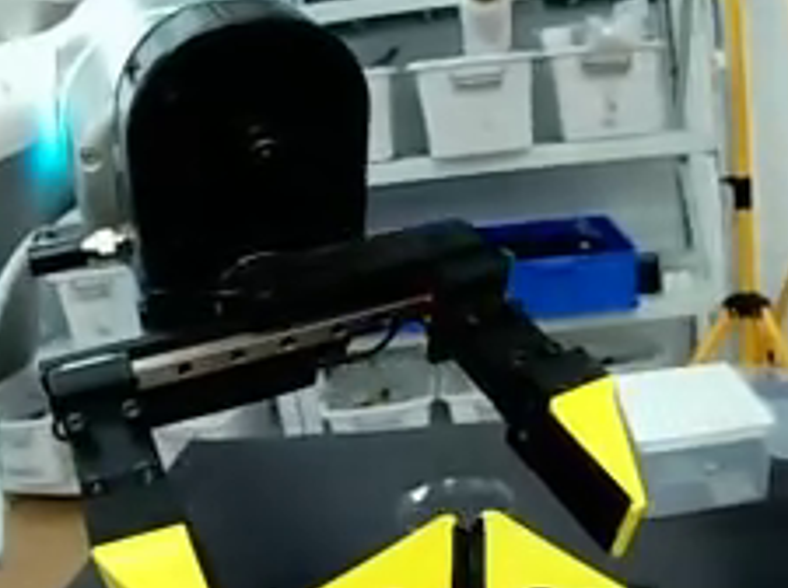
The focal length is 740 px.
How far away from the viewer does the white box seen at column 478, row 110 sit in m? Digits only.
1.70

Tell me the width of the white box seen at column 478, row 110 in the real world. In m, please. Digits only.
0.25

